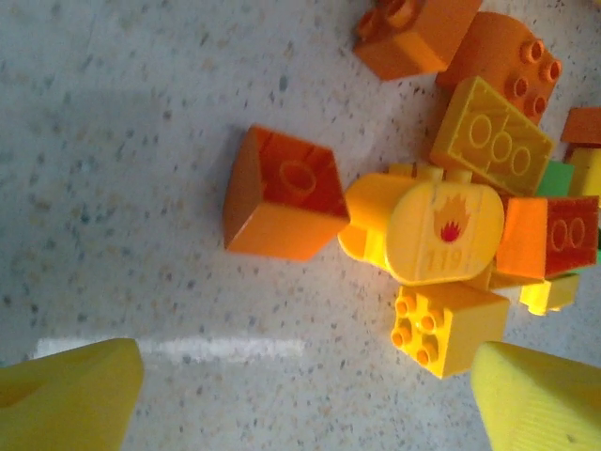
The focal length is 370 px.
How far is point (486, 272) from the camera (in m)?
0.164
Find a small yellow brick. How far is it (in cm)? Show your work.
Location: (446, 324)
Opposite edges: (393, 324), (503, 335)
Size in pixels = √((503 - 393)² + (335 - 324)²) = 111 px
Actual size ≈ 4.9 cm
Depth = focal length × actual size / size in pixels = 370 × 4.9 / 111 = 16.3 cm
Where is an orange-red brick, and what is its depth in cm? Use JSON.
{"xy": [282, 193], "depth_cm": 11.2}
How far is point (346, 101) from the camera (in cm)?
14.0
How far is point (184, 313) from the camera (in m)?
0.130
